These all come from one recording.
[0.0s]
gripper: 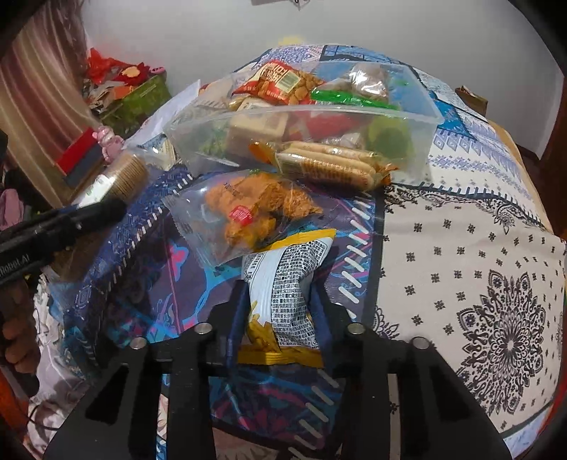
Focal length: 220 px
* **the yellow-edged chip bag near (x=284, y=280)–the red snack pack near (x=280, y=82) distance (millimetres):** 211
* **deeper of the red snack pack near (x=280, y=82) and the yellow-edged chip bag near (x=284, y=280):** red snack pack
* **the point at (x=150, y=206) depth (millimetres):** 228
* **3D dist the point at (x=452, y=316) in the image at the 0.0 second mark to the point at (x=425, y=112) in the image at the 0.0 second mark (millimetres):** 157
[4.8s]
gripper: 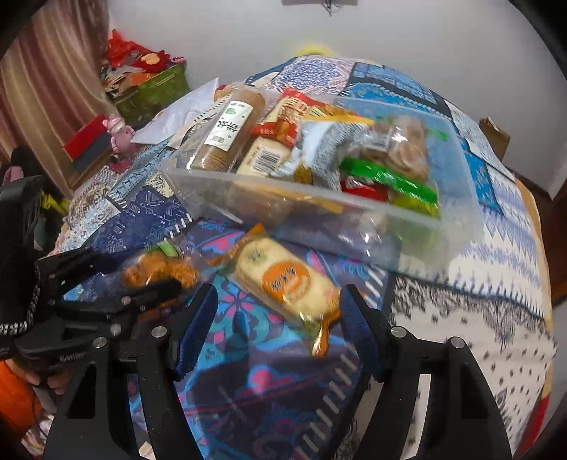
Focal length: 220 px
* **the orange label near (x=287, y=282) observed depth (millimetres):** 136
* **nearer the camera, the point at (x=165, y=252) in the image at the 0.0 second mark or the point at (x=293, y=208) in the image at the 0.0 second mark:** point at (x=293, y=208) in the image at the 0.0 second mark
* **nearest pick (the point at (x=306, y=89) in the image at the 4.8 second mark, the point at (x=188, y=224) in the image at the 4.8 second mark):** point at (x=188, y=224) in the image at the 4.8 second mark
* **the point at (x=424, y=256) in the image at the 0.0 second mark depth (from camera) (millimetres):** 119
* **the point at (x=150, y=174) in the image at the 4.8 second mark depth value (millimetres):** 343
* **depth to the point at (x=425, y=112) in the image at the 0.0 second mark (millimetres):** 131
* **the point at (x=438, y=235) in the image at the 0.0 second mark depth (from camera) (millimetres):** 121
